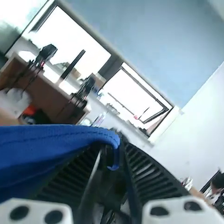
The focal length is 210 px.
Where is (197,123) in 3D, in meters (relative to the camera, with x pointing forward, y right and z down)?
(2.548, 1.055, 0.142)

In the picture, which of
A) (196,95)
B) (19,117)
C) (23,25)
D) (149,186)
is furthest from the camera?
(196,95)

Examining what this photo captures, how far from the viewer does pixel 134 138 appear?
2.563m

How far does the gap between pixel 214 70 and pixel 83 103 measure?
174.3cm

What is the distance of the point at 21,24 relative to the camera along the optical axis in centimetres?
210.7

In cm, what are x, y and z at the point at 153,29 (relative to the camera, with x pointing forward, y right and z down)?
(232.2, 46.5, -91.6)

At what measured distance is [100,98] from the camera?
8.099 feet

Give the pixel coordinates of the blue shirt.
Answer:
(29, 150)

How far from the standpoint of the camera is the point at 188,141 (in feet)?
8.462

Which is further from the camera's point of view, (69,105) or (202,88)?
(202,88)

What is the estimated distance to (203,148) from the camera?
260.0 centimetres

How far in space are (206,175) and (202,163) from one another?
0.589 ft

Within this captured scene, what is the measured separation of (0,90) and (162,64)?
1.682 meters

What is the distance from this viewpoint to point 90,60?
2.371 meters

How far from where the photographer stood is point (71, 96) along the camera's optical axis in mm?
1509

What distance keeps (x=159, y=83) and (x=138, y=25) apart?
68.0 centimetres

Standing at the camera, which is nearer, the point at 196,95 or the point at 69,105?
the point at 69,105

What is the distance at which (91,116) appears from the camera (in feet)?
8.163
